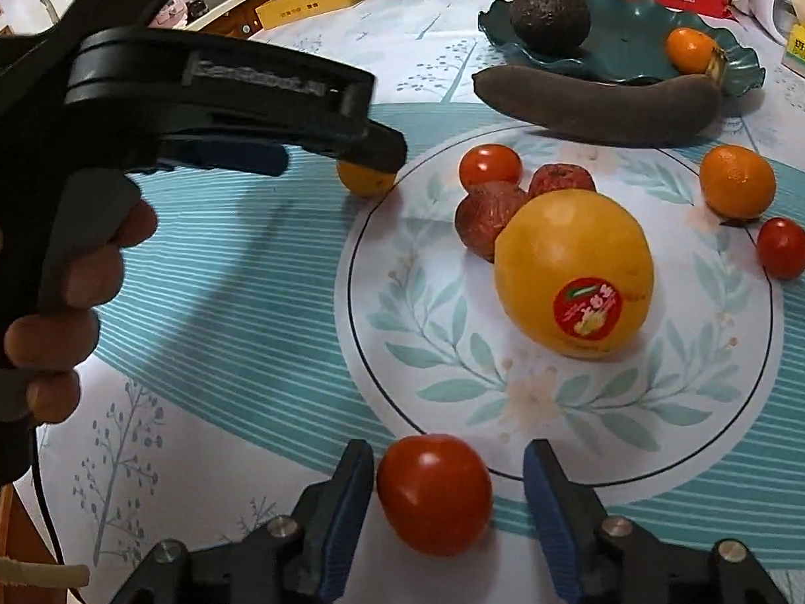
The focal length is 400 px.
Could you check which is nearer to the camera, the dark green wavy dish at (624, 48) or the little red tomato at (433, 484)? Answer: little red tomato
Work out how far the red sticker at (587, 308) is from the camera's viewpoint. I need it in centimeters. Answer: 10.7
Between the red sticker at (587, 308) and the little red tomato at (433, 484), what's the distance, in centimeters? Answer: 6.3
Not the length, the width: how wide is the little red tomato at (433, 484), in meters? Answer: 0.032
